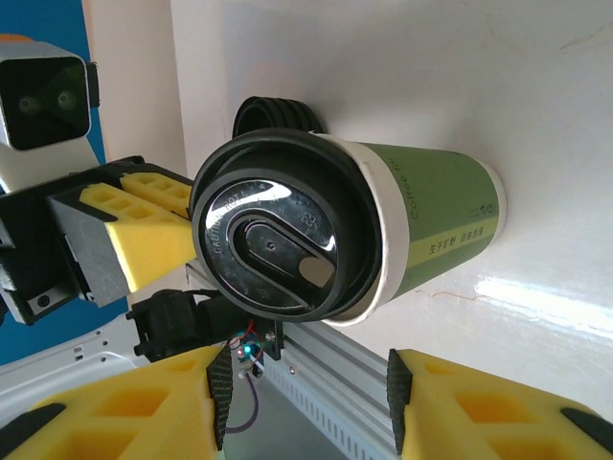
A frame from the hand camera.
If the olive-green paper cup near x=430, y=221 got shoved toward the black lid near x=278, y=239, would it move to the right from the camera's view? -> no
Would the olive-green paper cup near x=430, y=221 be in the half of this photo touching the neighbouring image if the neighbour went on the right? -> yes
